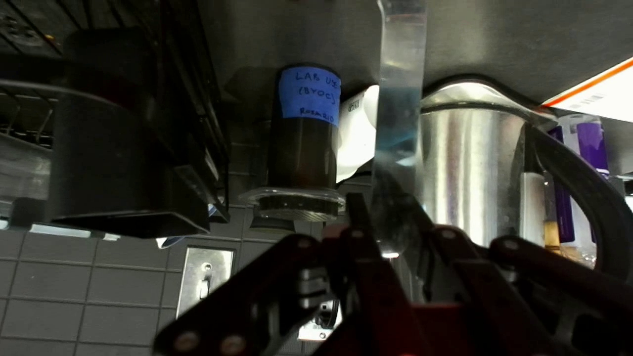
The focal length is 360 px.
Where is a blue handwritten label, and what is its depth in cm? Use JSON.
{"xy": [308, 84], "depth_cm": 31.2}
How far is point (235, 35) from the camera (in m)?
0.29
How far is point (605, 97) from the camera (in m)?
0.35
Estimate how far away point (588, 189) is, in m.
0.30
